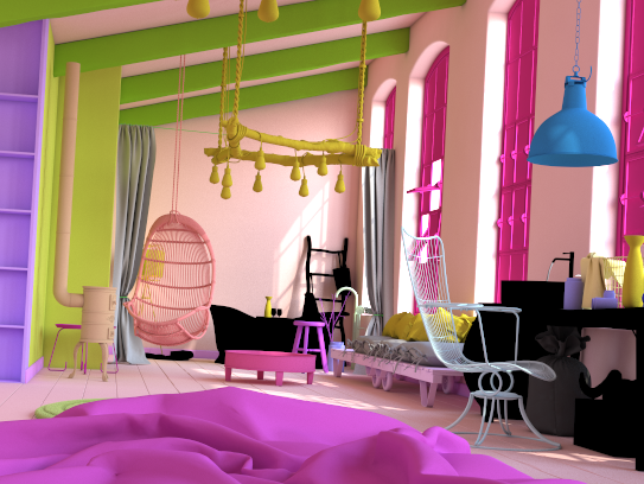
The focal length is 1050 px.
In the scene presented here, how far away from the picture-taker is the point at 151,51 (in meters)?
9.94

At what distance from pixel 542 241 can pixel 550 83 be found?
1.24 m

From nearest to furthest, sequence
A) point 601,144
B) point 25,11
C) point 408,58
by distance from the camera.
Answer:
1. point 601,144
2. point 25,11
3. point 408,58

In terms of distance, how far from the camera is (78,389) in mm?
8084

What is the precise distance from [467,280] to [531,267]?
59.2 inches

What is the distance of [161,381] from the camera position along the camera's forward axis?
949 centimetres

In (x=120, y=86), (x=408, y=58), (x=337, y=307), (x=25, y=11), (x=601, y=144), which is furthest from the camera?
(x=337, y=307)

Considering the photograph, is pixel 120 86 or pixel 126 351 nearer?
pixel 120 86

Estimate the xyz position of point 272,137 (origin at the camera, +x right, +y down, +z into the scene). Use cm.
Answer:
(-45, -94, 949)

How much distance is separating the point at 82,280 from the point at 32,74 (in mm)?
2614

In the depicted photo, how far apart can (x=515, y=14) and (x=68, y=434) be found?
27.7 ft

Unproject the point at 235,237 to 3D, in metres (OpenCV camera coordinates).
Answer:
(-1.18, -0.06, 14.25)

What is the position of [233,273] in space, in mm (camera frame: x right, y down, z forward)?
(-1209, 427, 14215)

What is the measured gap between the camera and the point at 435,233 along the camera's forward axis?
38.7 ft

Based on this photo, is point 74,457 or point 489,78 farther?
point 489,78

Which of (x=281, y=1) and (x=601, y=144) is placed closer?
(x=601, y=144)

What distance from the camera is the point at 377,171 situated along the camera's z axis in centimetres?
1272

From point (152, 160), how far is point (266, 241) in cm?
261

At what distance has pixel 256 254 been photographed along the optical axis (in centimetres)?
1430

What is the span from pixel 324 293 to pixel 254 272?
101 cm

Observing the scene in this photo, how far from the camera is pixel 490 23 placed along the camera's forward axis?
9973mm

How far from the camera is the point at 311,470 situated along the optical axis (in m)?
1.85

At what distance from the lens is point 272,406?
8.48 ft
